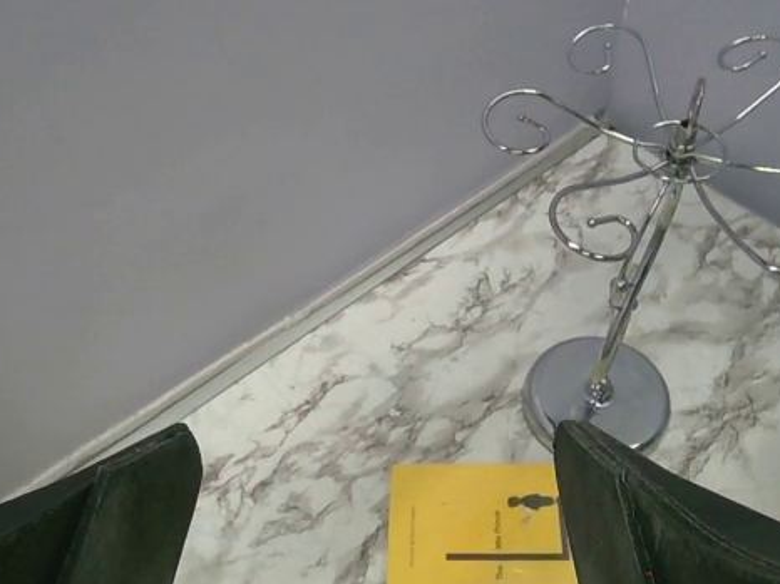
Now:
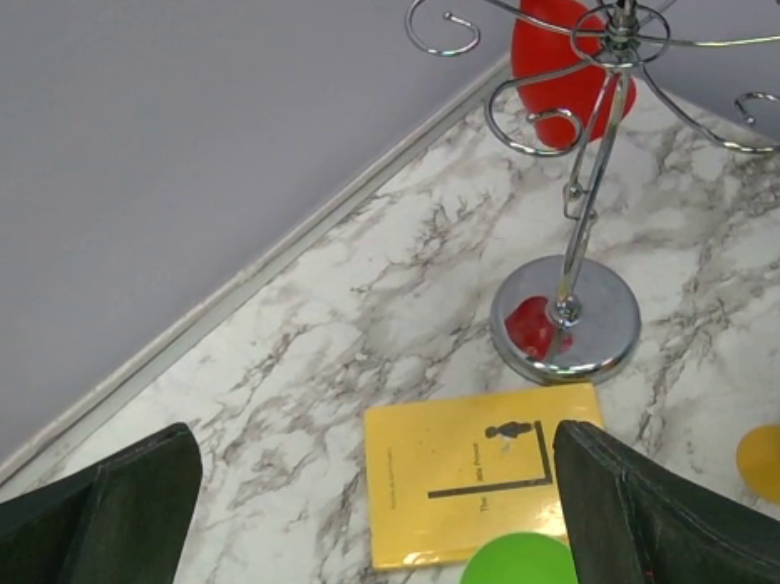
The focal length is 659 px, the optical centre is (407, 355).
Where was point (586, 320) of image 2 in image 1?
[617, 403]
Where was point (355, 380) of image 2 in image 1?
[386, 435]
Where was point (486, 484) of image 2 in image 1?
[504, 552]
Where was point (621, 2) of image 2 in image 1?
[685, 123]
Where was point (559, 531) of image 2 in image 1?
out of view
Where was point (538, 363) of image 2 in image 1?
hidden
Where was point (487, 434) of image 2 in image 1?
[510, 503]
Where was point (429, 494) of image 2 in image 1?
[447, 556]
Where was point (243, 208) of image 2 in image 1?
[299, 258]
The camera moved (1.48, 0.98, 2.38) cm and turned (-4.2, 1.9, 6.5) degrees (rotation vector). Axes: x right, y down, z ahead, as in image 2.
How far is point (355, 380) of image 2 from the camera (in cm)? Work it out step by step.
In image 1: (386, 435)
Lens distortion: small
Without the rotation = (386, 435) rotated by (4.2, -1.9, -6.5) degrees = (371, 390)
Disparity in x = 371 - 355 = 16 px
Pixels from centre = 371 - 407 = -36 px
Depth = (focal length × move right - pixels from centre × move ahead) / disparity = (659 × 1.48 - (-36) × 2.38) / 16 = (975.32 - (-85.68)) / 16 = 1061 / 16 = 66.3 cm
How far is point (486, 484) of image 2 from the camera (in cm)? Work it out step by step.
In image 1: (504, 552)
Lens distortion: small
Without the rotation = (504, 552) rotated by (4.2, -1.9, -6.5) degrees = (499, 489)
Disparity in x = 499 - 486 = 13 px
Pixels from centre = 499 - 407 = 92 px
Depth = (focal length × move right - pixels from centre × move ahead) / disparity = (659 × 1.48 - 92 × 2.38) / 13 = (975.32 - 218.96) / 13 = 756.36 / 13 = 58.2 cm
